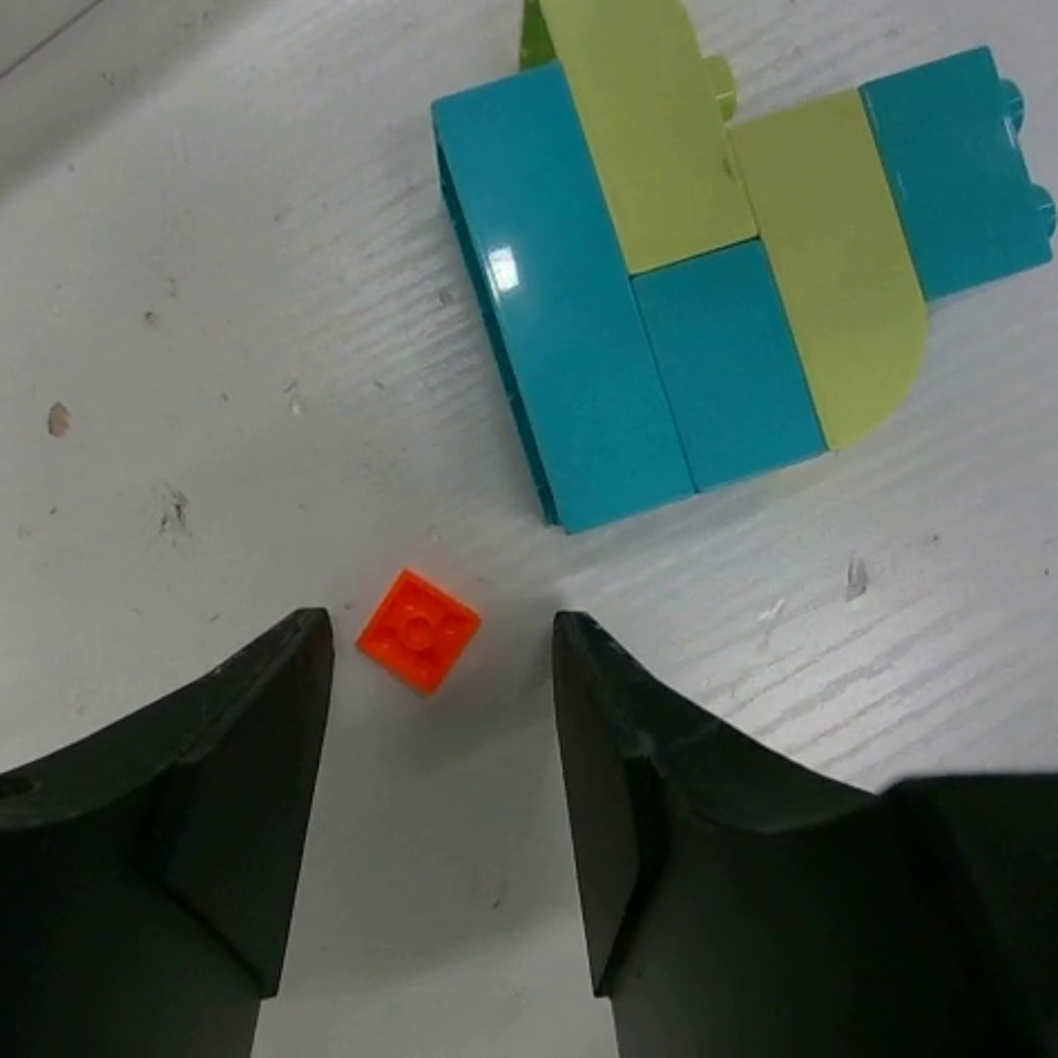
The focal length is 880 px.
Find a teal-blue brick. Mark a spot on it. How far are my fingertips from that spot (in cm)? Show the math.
Where the fingertips would meet: pixel (452, 630), depth ~ 14.9 cm
Teal-blue brick: pixel (945, 119), depth ~ 12.0 cm
Forward = object depth - fingertip depth = 12.0 - 14.9 = -2.9 cm
Right of the fingertips ~ 7.0 cm
Down from the fingertips ~ -7.4 cm
Total distance = sqrt(forward**2 + right**2 + down**2) = sqrt((-2.9)**2 + 7.0**2 + (-7.4)**2) = 10.6 cm
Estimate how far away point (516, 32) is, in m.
0.151
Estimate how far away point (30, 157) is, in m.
0.152
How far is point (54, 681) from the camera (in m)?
0.154
